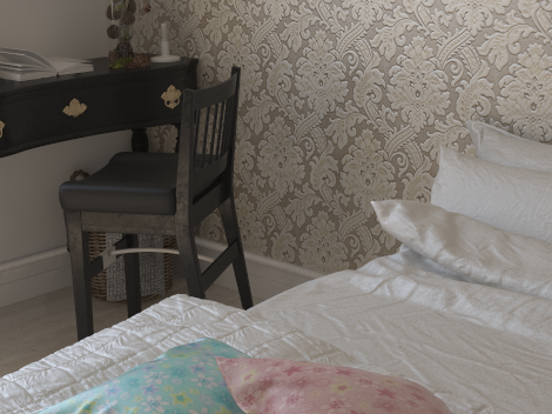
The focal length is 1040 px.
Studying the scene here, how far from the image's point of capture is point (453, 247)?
234 cm

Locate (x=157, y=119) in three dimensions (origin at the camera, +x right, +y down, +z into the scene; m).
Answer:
(-0.40, -0.29, 3.45)

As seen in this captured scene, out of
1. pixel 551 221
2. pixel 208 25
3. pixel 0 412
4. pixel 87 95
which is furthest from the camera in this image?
pixel 208 25

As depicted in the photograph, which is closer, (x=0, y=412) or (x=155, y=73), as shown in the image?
(x=0, y=412)

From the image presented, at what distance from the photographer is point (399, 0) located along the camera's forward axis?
296 centimetres

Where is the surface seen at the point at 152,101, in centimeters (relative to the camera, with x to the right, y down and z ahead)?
(-41, -35, 342)

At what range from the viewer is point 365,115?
3.14 meters

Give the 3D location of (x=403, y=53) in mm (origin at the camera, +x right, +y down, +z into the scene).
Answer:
(365, -442, 2997)

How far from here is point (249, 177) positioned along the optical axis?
357 cm

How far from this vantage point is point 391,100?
306 centimetres

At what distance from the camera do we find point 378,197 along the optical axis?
125 inches

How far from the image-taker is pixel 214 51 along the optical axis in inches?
140

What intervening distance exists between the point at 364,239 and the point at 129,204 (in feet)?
2.65

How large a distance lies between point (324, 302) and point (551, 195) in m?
0.59

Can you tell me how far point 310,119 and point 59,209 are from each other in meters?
1.03

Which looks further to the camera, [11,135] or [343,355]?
[11,135]

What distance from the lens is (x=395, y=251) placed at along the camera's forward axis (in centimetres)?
317

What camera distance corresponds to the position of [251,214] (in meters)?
3.60

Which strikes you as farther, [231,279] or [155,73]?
[231,279]

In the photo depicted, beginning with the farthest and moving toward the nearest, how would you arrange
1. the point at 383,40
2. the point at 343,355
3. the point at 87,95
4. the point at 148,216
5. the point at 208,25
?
the point at 208,25 > the point at 87,95 > the point at 383,40 > the point at 148,216 > the point at 343,355

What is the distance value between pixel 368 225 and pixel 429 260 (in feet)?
2.57

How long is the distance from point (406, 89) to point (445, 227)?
738 mm

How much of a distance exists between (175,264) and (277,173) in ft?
2.28
